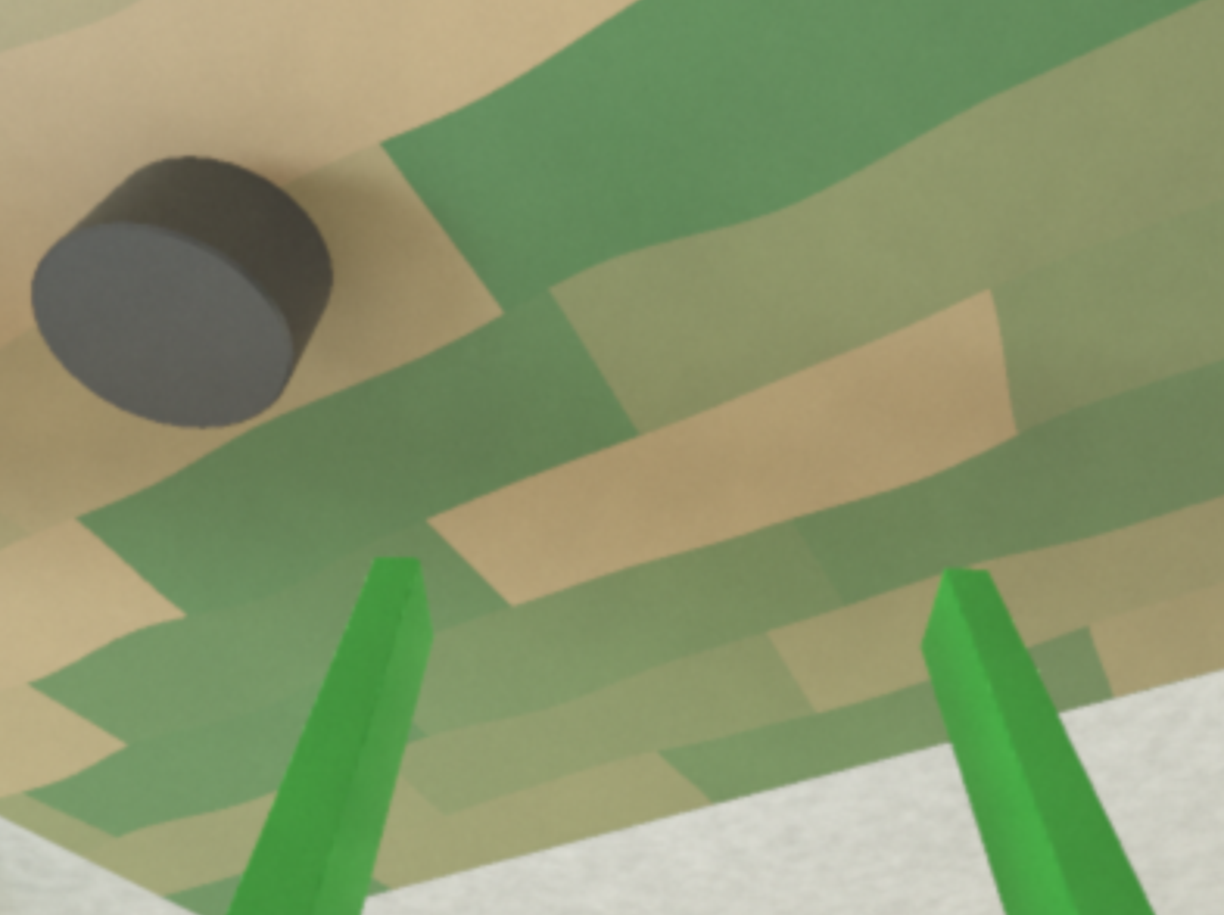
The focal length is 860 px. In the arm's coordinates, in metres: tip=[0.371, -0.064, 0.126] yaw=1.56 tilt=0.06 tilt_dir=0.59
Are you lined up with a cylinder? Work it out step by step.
Cylinder: pixel (185, 294)
Spot straight below the gripper: (658, 307)
Error right in the picture ~ -0.079 m
Error up in the picture ~ 0.020 m
Picture right, in the arm's axes = (cos(yaw), sin(yaw)) = (cos(1.56), sin(1.56)) = (0.011, 1.000)
Picture up, in the arm's axes = (-sin(yaw), cos(yaw)) = (-1.000, 0.011)
Move = error right * picture right + error up * picture up = -0.079 * (0.011, 1.000) + 0.020 * (-1.000, 0.011) = (-0.021, -0.079) m
Goal = tip + move = (0.371, -0.064) + (-0.021, -0.079) = (0.350, -0.143) m
Length of the move = sqrt((-0.021)**2 + (-0.079)**2) = 0.082 m
Lined up (within 0.02 m)? 0.082 >= 0.02, so no
